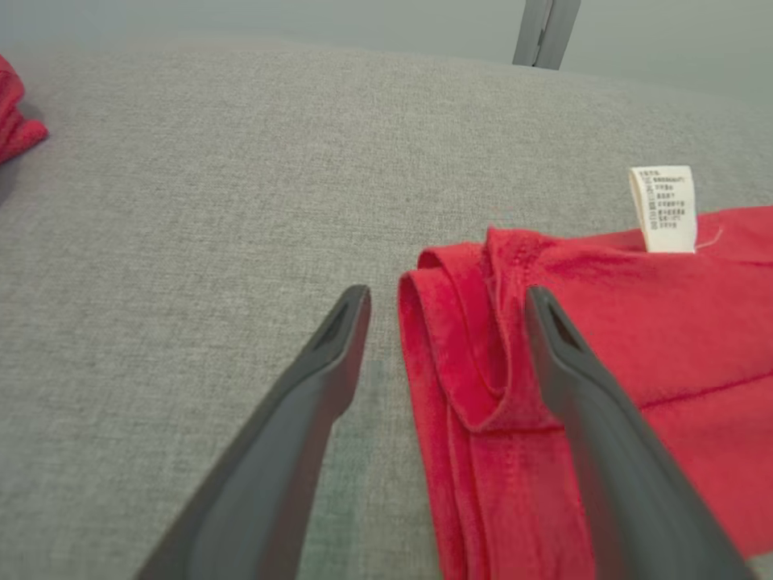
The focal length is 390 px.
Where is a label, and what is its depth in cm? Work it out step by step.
Location: (662, 208)
Opposite edges: (660, 166), (668, 252)
Size in the image = √((668 - 660)² + (252 - 166)²) = 86 px
Actual size ≈ 3.0 cm
Distance from the camera = focal length × actual size / size in the image = 390 × 3.0 / 86 = 13.6 cm
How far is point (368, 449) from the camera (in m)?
0.110
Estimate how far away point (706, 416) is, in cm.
11.7
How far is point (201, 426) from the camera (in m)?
0.108
